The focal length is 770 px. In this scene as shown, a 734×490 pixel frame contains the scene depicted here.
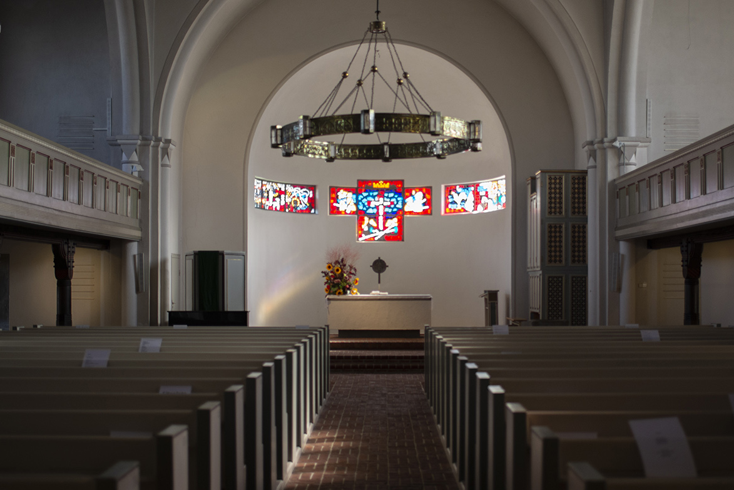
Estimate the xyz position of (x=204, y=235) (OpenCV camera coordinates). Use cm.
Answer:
(-324, -20, 1570)

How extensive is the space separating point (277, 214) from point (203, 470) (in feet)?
52.0

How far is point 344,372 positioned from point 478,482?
8.32 meters

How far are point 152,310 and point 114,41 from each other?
4669 millimetres

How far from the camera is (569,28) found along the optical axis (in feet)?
44.2

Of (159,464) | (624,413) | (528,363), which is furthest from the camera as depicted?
(528,363)

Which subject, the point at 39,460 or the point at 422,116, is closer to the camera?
the point at 39,460

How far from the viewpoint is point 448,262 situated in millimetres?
19136

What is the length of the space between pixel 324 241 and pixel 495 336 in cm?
1183

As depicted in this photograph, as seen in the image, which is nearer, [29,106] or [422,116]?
[422,116]

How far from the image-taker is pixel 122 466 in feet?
7.10

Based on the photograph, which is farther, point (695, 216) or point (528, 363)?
point (695, 216)

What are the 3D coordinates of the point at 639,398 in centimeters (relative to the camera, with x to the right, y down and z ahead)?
(122, 69, 340)

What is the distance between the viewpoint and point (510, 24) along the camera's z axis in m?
15.5

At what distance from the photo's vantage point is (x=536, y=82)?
609 inches

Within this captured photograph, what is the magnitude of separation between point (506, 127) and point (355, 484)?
11357 mm

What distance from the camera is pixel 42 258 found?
14.8 meters

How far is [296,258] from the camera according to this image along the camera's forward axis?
1894 centimetres

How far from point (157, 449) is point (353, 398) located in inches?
279

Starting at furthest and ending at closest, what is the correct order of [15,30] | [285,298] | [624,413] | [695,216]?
[285,298] > [15,30] > [695,216] > [624,413]

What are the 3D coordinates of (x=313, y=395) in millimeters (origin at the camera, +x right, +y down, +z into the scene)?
(-526, 1487, 7707)

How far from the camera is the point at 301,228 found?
19.1 meters

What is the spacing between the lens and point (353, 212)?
19608mm
